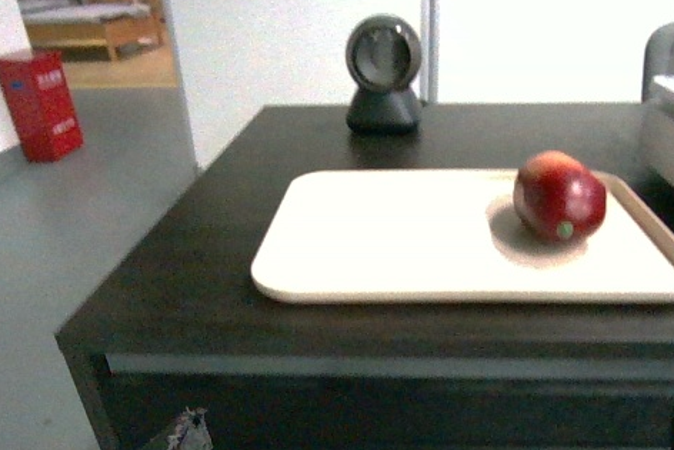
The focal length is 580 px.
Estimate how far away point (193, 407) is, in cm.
38.3
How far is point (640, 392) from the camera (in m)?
0.360
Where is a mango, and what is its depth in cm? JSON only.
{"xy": [559, 197], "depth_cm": 41.2}
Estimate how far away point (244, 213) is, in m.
0.525
